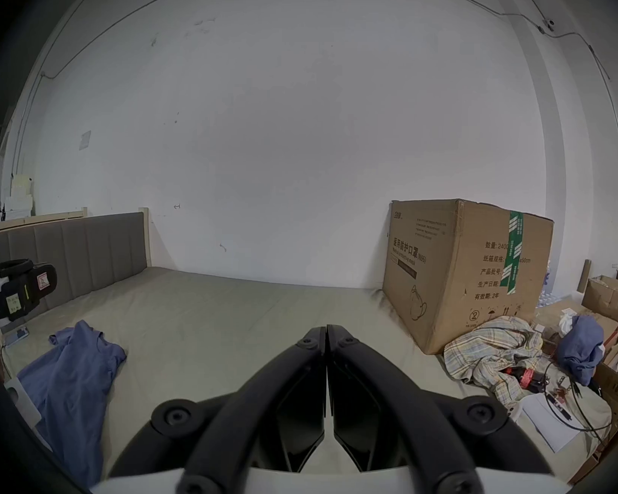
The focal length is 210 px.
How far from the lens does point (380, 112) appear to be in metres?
0.984

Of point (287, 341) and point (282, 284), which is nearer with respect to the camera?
point (287, 341)

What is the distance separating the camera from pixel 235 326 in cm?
71.3

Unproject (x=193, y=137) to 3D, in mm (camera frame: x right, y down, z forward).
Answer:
(-716, -645, 1075)

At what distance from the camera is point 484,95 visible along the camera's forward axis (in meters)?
0.868

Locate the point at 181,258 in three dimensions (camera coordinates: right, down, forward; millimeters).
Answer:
(-814, 79, 1219)

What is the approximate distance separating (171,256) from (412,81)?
186.5cm

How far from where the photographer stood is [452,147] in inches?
38.77

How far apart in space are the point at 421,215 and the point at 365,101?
0.753 meters

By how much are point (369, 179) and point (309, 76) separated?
702 mm

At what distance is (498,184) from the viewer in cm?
99.7

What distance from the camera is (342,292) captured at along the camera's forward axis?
1.089m

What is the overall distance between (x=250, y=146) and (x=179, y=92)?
72.5 cm

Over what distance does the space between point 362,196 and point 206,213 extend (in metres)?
0.887

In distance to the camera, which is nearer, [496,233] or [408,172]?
[496,233]

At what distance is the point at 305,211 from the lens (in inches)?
44.23

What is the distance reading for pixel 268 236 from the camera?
3.806 ft

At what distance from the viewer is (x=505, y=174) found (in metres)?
0.977

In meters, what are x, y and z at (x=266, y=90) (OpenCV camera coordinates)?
(-0.264, -0.887, 0.999)

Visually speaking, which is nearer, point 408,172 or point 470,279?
point 470,279

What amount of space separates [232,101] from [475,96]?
157.0cm
